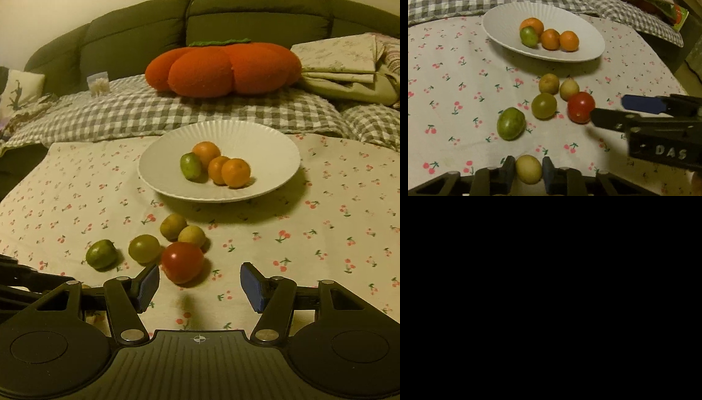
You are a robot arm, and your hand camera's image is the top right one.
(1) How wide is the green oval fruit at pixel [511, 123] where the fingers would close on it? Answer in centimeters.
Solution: 3.0 cm
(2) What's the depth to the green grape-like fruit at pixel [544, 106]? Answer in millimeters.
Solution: 198 mm
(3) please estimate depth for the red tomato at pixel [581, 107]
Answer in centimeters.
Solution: 19.7 cm
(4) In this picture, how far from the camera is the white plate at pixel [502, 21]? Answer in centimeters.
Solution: 28.2 cm
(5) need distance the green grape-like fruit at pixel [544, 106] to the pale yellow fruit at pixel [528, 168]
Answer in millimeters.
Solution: 81 mm
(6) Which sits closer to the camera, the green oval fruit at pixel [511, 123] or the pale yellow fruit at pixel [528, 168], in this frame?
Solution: the pale yellow fruit
